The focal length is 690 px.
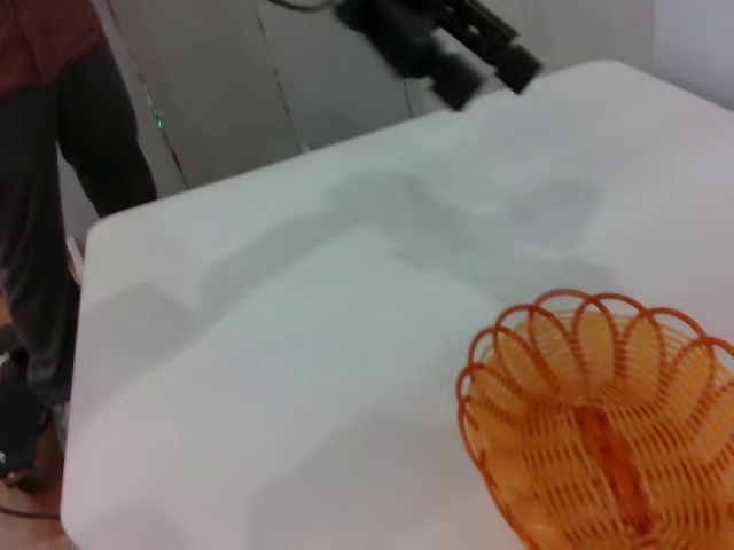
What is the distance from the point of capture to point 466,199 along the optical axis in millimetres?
526

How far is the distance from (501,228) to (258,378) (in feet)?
0.653

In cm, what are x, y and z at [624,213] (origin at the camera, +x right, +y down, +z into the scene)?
(17.0, -4.3, 47.6)

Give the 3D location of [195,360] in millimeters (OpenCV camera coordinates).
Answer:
(-112, 52, 434)

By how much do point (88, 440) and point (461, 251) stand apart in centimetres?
25.9

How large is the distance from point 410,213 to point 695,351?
240 millimetres

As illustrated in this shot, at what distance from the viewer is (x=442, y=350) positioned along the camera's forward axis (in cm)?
40.2

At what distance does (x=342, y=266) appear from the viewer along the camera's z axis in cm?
48.7

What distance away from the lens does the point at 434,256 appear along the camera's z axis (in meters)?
0.477

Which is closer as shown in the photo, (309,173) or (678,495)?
(678,495)

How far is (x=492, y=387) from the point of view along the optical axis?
344mm

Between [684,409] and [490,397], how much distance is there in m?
0.089

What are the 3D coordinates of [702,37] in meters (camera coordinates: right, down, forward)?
(0.287, -0.210, 0.614)

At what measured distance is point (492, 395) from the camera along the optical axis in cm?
34.0

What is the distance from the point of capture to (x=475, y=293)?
1.431ft

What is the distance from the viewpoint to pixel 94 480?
370 mm

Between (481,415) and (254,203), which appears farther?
(254,203)

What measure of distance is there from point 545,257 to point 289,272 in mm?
176

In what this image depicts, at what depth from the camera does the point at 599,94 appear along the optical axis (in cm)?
62.9

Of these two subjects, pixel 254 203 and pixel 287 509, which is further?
pixel 254 203

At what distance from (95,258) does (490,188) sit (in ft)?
1.030
